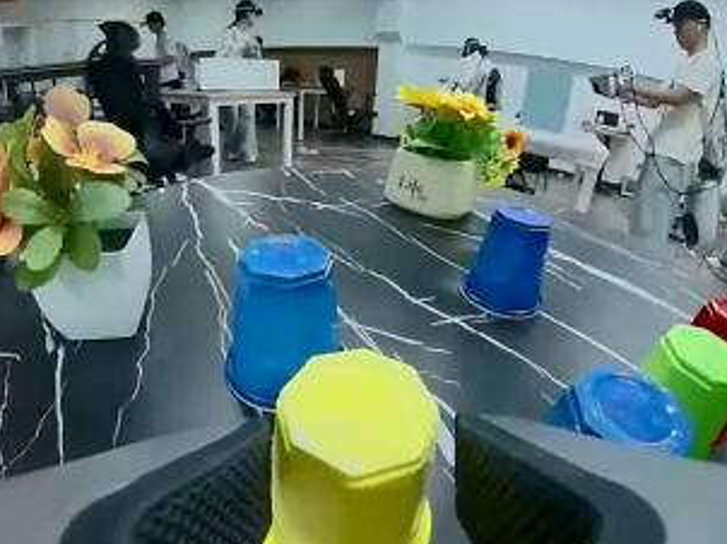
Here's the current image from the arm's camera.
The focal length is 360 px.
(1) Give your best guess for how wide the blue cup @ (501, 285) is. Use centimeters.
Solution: 5.5 centimeters
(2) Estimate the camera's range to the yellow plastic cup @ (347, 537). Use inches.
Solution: 3.5 inches
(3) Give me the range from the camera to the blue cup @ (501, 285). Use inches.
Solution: 11.1 inches
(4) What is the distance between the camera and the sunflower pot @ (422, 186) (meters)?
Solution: 0.472 meters
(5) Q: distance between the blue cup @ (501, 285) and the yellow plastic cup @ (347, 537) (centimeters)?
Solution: 23.3 centimeters
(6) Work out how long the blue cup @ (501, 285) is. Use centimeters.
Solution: 8.6 centimeters
